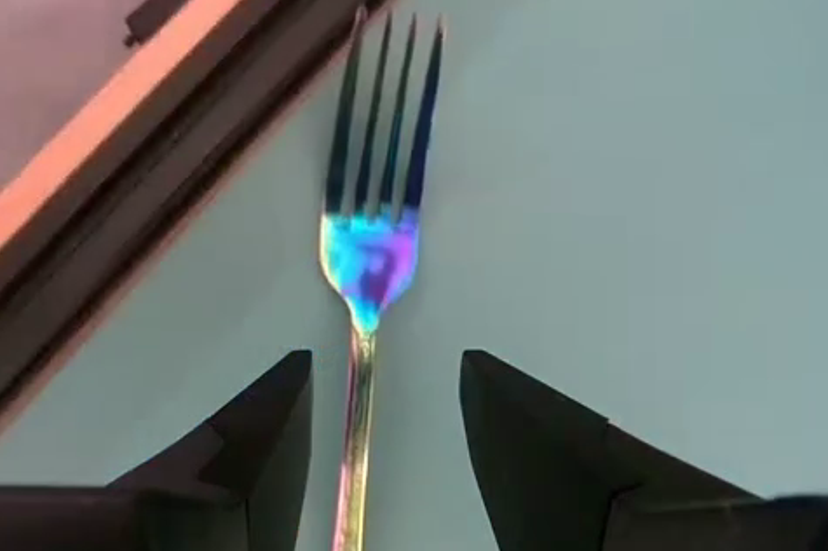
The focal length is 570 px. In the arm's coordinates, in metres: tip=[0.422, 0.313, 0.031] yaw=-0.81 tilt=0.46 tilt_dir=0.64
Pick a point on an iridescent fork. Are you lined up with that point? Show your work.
Iridescent fork: at (368, 227)
Going straight down, the gripper lands at: (367, 364)
Gap right in the picture ≈ 0.000 m
Gap up in the picture ≈ 0.033 m
Picture right, in the arm's axes = (cos(yaw), sin(yaw)) = (cos(-0.81), sin(-0.81)) = (0.689, -0.724)
Picture up, in the arm's axes = (-sin(yaw), cos(yaw)) = (0.724, 0.689)
Move = gap right × picture right + gap up × picture up = 0.000 × (0.689, -0.724) + 0.033 × (0.724, 0.689) = (0.024, 0.023) m
New position = tip + move = (0.422, 0.313) + (0.024, 0.023) = (0.446, 0.336) m
Distance to move = √(0.024² + 0.023²) = 0.033 m
Lined up (within 0.02 m)? 0.033 ≥ 0.02, so no
